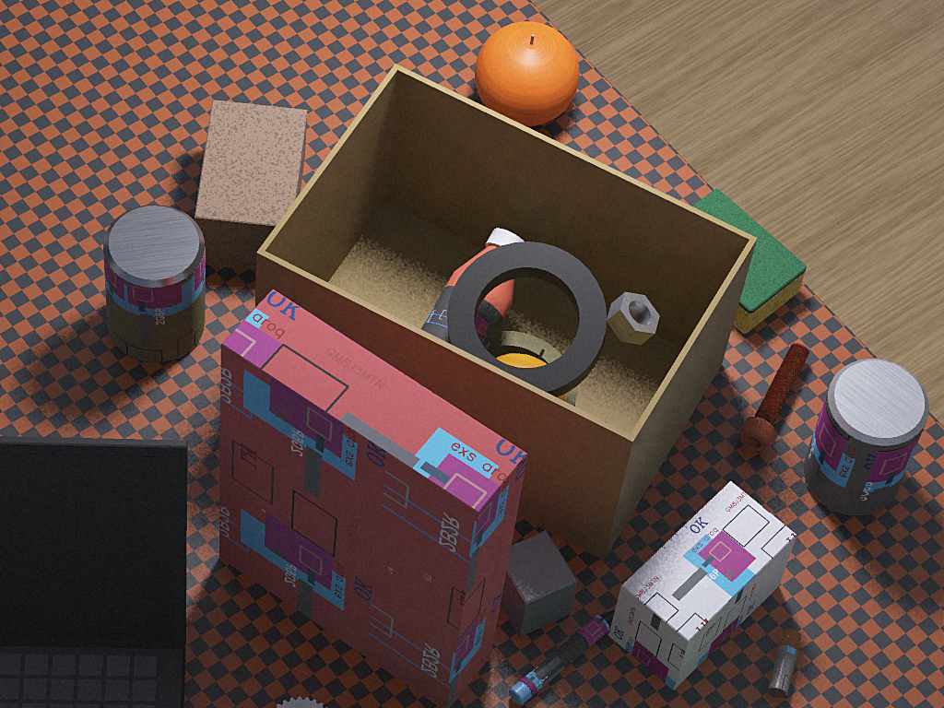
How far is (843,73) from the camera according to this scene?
3364 mm

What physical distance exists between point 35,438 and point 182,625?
0.190 meters

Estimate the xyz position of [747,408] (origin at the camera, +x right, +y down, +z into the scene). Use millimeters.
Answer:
(210, 42, 2196)

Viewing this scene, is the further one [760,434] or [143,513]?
[760,434]

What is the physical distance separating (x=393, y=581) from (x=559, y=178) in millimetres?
361

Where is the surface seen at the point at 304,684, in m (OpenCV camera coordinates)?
(-0.119, 0.235, 2.042)

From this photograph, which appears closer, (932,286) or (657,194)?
(657,194)

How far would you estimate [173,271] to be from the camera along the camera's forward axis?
209.1cm

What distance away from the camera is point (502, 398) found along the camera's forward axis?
79.33 inches

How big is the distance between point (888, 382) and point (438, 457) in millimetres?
423

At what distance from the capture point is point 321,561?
6.528ft

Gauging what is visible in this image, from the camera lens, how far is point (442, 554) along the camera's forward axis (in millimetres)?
1869

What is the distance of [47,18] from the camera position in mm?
2347

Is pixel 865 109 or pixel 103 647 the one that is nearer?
pixel 103 647

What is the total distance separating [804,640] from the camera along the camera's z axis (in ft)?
6.864

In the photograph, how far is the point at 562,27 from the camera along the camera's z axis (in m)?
3.368

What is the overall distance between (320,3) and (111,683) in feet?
2.122

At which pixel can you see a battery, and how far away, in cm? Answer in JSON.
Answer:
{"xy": [784, 663], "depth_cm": 206.5}
